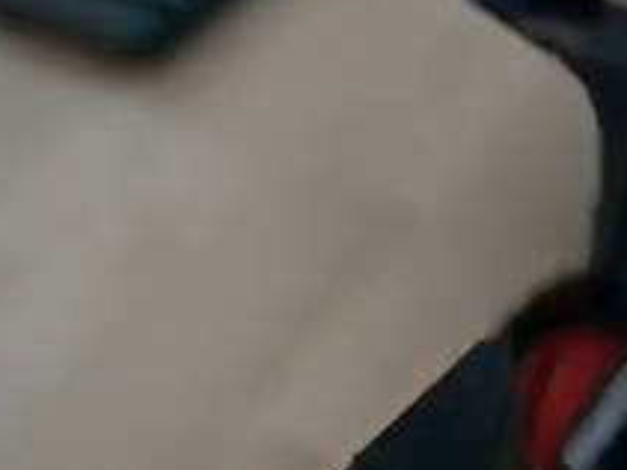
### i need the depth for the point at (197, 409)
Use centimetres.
about 34.4 cm

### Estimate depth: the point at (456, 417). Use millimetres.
about 83 mm

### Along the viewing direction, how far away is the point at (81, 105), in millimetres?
about 479 mm

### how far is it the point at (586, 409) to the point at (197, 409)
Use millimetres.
about 158 mm

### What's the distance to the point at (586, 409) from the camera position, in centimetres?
about 22.5 cm

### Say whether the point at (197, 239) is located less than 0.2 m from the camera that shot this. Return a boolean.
false

